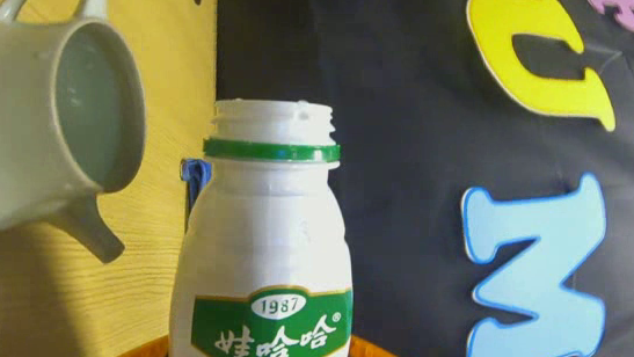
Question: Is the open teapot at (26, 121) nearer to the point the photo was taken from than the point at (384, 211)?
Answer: Yes.

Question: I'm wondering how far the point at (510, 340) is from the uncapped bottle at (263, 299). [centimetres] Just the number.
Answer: 53.8

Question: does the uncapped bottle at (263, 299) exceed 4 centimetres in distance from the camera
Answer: Yes.

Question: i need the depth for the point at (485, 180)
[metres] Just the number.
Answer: 0.500

